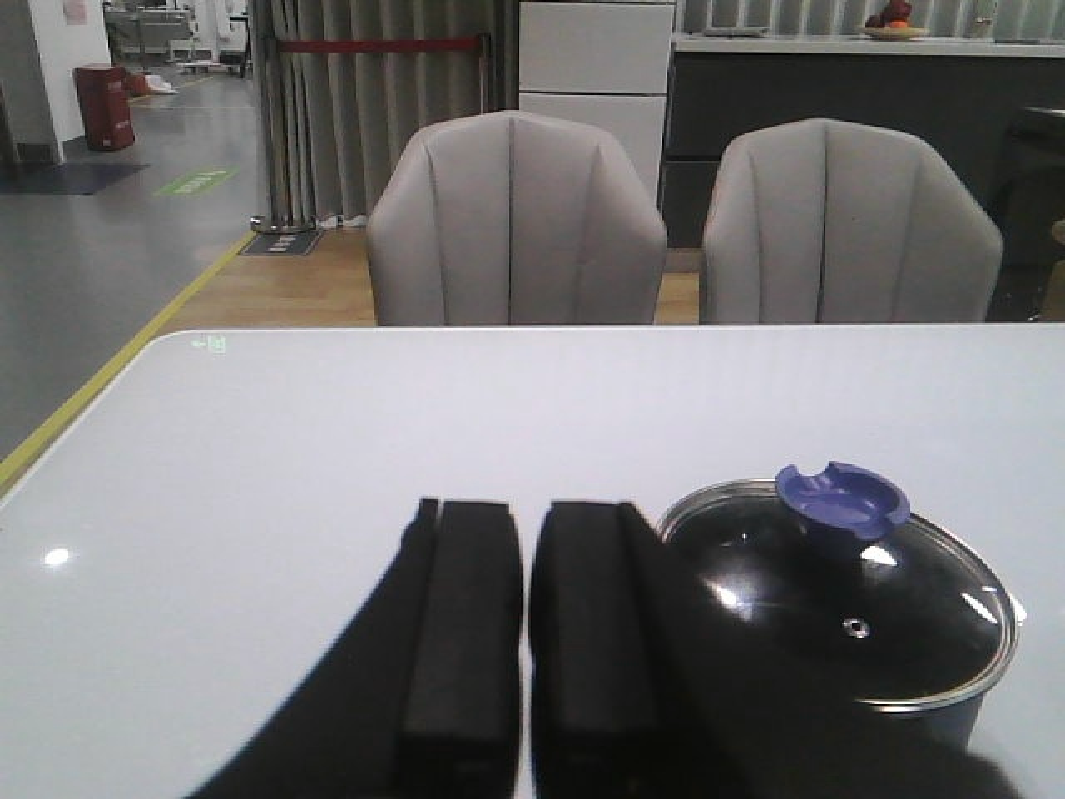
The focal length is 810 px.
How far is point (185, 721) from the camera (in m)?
0.433
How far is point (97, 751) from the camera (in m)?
0.415
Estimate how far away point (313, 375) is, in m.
0.816
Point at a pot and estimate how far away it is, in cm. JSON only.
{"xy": [892, 606], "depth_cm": 38.2}
